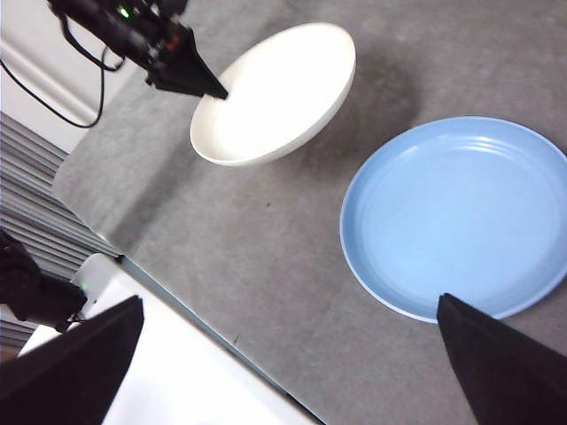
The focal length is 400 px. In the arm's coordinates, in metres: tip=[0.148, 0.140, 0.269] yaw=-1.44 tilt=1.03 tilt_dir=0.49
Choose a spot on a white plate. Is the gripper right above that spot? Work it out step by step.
White plate: pixel (288, 84)
Where the gripper would land: (449, 403)
Gap right in the image ≈ -0.094 m
Gap up in the image ≈ 0.317 m
Image right, in the arm's axes = (cos(yaw), sin(yaw)) = (cos(-1.44), sin(-1.44)) = (0.130, -0.991)
Image up, in the arm's axes = (-sin(yaw), cos(yaw)) = (0.991, 0.130)
Move = gap right · image right + gap up · image up = -0.094 · (0.130, -0.991) + 0.317 · (0.991, 0.130) = (0.302, 0.134) m
Goal = tip + move = (0.148, 0.140) + (0.302, 0.134) = (0.450, 0.274) m
Length of the move = √(0.302² + 0.134²) = 0.330 m
Lined up (within 0.02 m)? 0.330 ≥ 0.02, so no
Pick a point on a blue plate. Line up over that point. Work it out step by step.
Blue plate: pixel (455, 208)
Where the gripper would land: (449, 403)
Gap right in the image ≈ 0.039 m
Gap up in the image ≈ 0.158 m
Image right, in the arm's axes = (cos(yaw), sin(yaw)) = (cos(-1.44), sin(-1.44)) = (0.130, -0.991)
Image up, in the arm's axes = (-sin(yaw), cos(yaw)) = (0.991, 0.130)
Move = gap right · image right + gap up · image up = 0.039 · (0.130, -0.991) + 0.158 · (0.991, 0.130) = (0.162, -0.018) m
Goal = tip + move = (0.148, 0.140) + (0.162, -0.018) = (0.310, 0.122) m
Length of the move = √(0.162² + (-0.018)²) = 0.163 m
Already lined up (within 0.02 m)? 0.163 ≥ 0.02, so no
